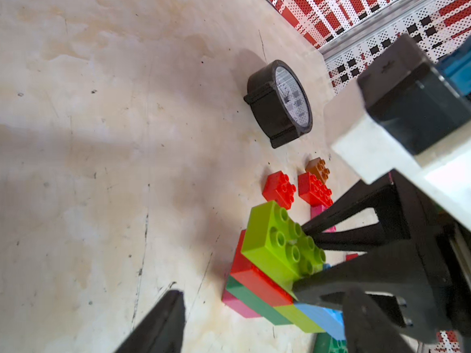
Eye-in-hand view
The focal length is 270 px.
**Does moving the gripper forward 1.9 inches result in the fingertips passing the lime brick at column 280, row 240? True or false?**
false

**which way to slide the small black clock so it lines up with the gripper, left or right in the photo?**
left

**Say left or right: where is the lime brick at column 280, row 240 relative to the gripper in the picture?**
right

**To place the small black clock at the lime brick at column 280, row 240, would a person move it down or up in the picture?**
down

